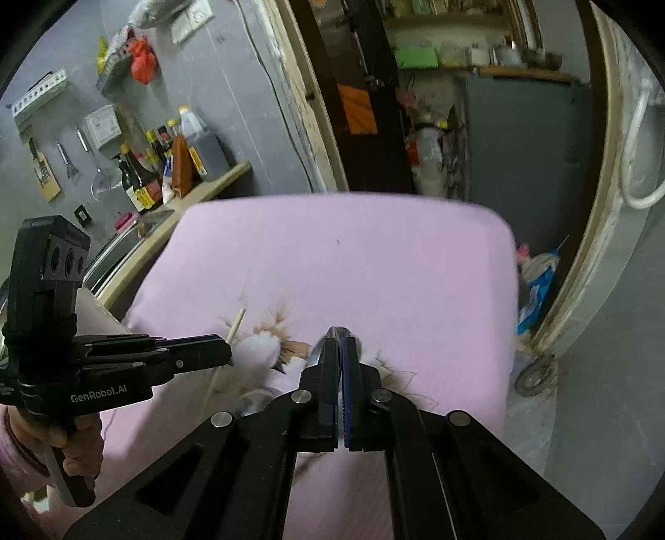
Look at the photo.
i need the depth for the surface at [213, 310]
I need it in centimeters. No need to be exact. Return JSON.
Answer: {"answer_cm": 26}
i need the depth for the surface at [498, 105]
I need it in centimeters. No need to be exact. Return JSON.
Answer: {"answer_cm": 52}
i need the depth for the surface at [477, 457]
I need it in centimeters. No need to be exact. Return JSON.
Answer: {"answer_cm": 5}
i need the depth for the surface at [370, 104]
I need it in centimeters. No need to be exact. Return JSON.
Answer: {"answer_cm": 106}
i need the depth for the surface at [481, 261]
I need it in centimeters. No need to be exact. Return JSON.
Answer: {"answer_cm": 20}
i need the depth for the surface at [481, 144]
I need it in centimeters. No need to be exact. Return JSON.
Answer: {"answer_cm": 65}
